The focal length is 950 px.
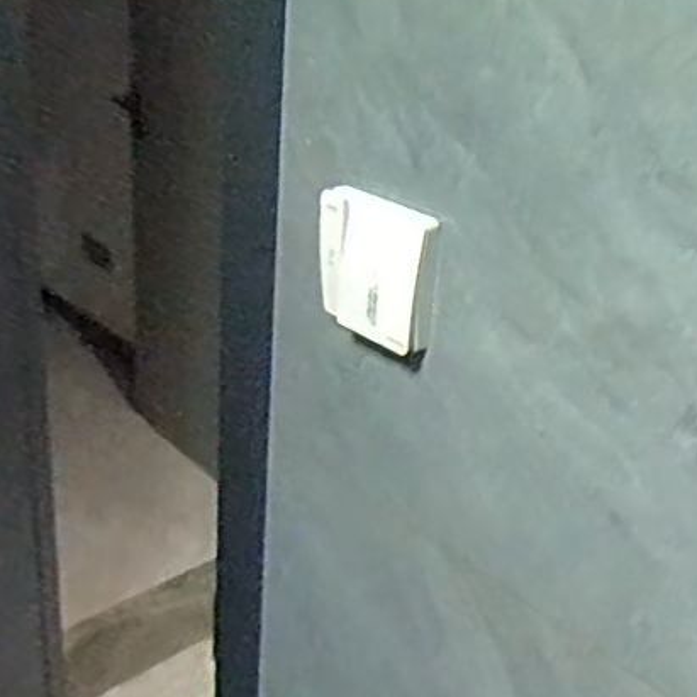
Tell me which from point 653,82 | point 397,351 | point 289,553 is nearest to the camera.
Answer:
point 653,82

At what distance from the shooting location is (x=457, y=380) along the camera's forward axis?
1.919 feet

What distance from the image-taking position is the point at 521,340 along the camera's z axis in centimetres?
53.0

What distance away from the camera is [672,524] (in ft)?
1.595

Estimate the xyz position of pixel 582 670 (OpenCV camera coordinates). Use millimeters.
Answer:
(141, 193, 567)

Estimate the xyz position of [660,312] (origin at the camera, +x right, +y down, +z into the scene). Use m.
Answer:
(0.155, -0.018, 0.457)

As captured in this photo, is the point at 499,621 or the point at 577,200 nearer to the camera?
the point at 577,200

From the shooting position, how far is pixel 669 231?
441mm

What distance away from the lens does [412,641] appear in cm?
69.2

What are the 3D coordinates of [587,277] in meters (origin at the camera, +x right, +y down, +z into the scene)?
(0.125, -0.037, 0.485)

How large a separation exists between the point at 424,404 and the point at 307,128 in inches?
7.68

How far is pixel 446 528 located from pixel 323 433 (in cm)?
13.3

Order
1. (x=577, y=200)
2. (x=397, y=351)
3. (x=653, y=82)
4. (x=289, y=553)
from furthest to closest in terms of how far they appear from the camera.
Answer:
(x=289, y=553), (x=397, y=351), (x=577, y=200), (x=653, y=82)

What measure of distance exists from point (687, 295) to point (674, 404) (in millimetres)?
58

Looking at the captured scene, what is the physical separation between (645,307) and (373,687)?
0.411m

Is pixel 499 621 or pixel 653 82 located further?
pixel 499 621

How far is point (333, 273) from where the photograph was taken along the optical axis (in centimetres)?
62.1

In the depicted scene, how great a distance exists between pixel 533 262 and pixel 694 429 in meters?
0.124

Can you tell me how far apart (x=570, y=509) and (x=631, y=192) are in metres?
0.187

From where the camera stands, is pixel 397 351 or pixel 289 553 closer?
pixel 397 351

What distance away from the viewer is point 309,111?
0.620 m

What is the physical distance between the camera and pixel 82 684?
214.1 cm

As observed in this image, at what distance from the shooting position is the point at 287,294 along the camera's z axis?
68.9cm
